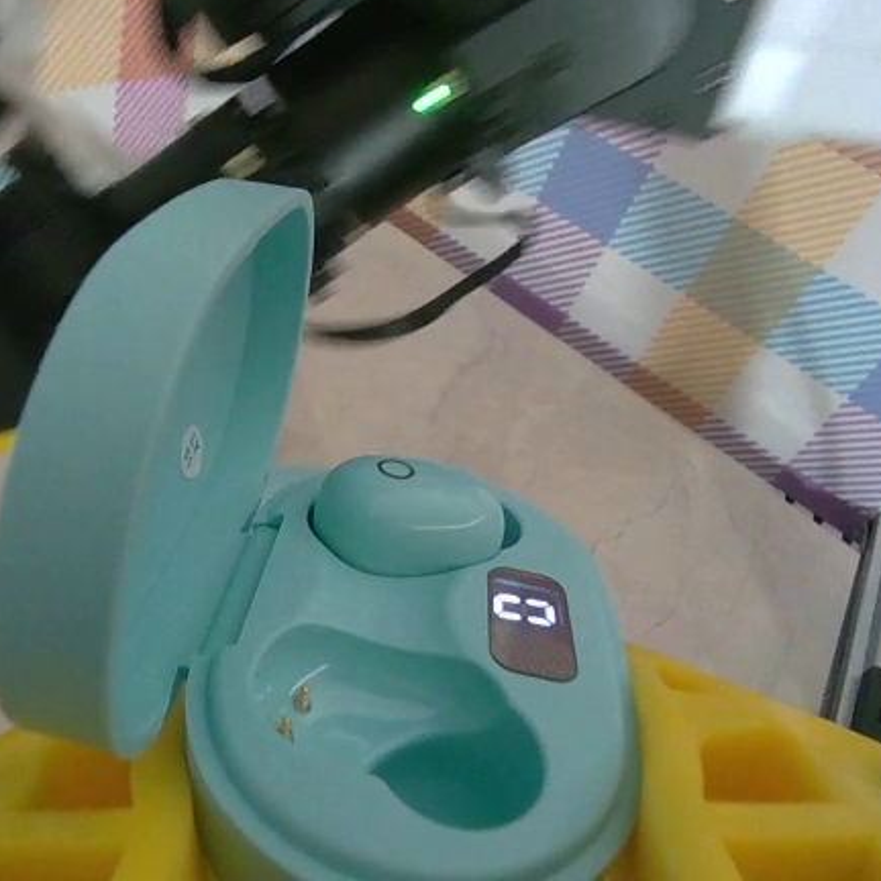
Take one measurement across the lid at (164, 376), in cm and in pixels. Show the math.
Actual span ≈ 4.6 cm
Edges: (60, 734), (222, 182)
Span in the image = √((222 - 60)² + (734 - 182)²) = 575 px
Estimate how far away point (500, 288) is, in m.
0.887
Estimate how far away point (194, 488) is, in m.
0.080
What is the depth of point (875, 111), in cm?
21.2
